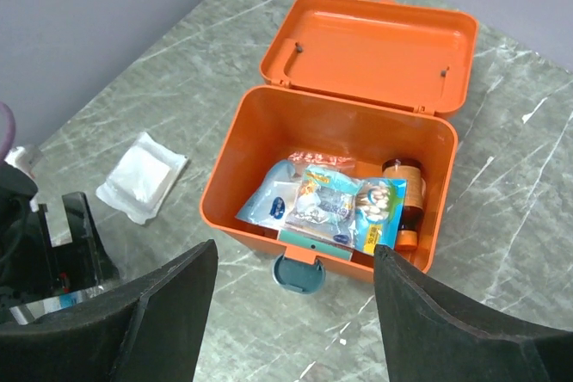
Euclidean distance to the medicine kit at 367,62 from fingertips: 34.2 centimetres.
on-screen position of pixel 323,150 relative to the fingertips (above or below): Above.
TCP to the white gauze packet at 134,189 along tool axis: 25.2 centimetres.
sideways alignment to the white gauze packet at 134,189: Left by 22.5 centimetres.
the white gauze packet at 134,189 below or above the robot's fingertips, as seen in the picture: Above.
